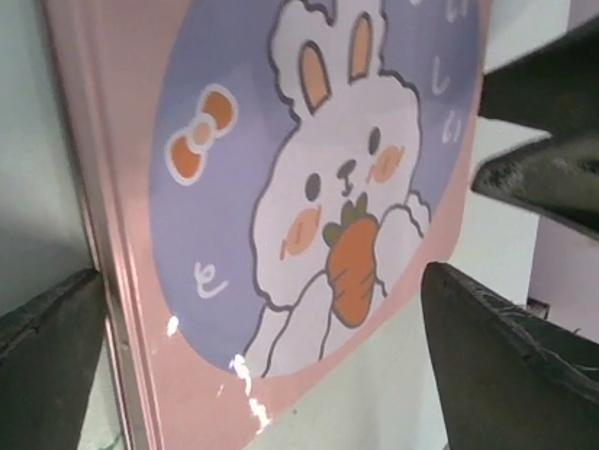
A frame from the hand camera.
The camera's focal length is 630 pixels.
Operator: please estimate depth for the spot at column 21, row 54
No need to be exact.
Robot: The camera is 12 centimetres from the spot at column 21, row 54.
Operator: Guess how far the spot at column 250, row 111 is from the lens. No need to be exact.
Robot: The camera is 16 centimetres from the spot at column 250, row 111.
Operator: How far is the spot at column 103, row 79 from where the picture was taken? No need to be exact.
Robot: The camera is 12 centimetres from the spot at column 103, row 79.
Operator: Now find how far the spot at column 250, row 111 is from the spot at column 512, row 408. No need to be exact.
Robot: About 10 centimetres apart.
Operator: Along the viewing direction, how far away is the spot at column 373, row 135? No need to be exact.
Robot: Its depth is about 22 centimetres.
Operator: How much distance separates the camera from the spot at column 512, row 408? No need to be exact.
Robot: I'd estimate 10 centimetres.
Operator: what's the real distance the spot at column 21, row 54 to the spot at column 373, row 135
No need to be exact.
Robot: Around 13 centimetres.
Operator: How far from the camera would you say the spot at column 463, row 427 is? No need to be exact.
Robot: Roughly 12 centimetres from the viewpoint.
